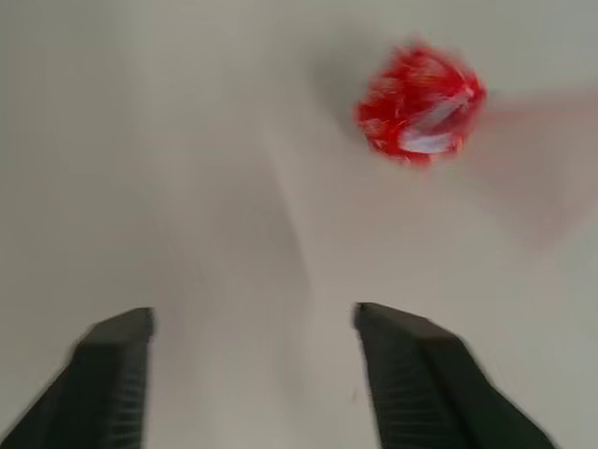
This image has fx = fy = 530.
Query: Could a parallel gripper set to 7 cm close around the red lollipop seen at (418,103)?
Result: Yep.
